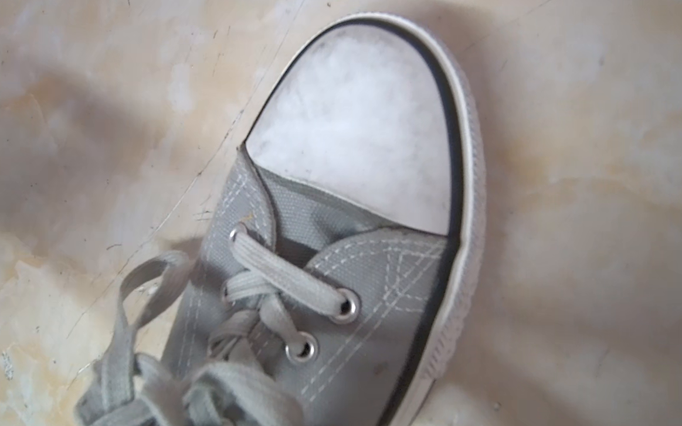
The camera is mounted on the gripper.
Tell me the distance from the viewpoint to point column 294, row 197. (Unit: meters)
0.118
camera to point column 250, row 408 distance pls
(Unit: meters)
0.087
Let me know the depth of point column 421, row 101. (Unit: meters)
0.114
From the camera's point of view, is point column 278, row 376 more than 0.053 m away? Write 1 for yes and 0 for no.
1
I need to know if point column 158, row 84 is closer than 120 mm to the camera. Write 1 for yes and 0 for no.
0
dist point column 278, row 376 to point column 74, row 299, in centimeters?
15.5
